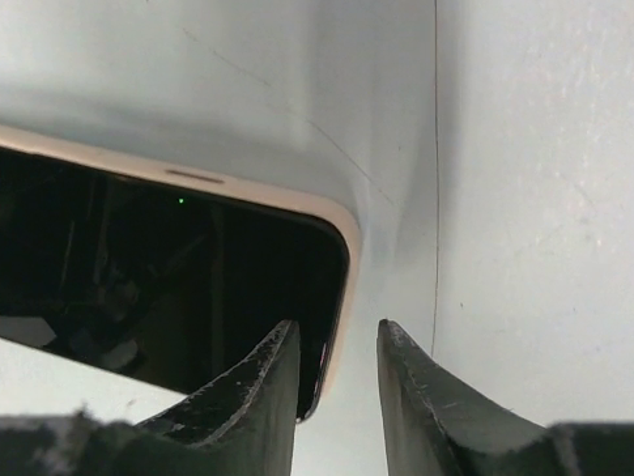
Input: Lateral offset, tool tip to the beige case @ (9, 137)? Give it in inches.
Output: For the beige case @ (9, 137): 4.1 inches left.
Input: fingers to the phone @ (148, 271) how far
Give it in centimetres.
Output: approx 6.4 centimetres
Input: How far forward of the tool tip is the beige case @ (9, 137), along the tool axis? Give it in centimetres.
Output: I'd say 5.6 centimetres.
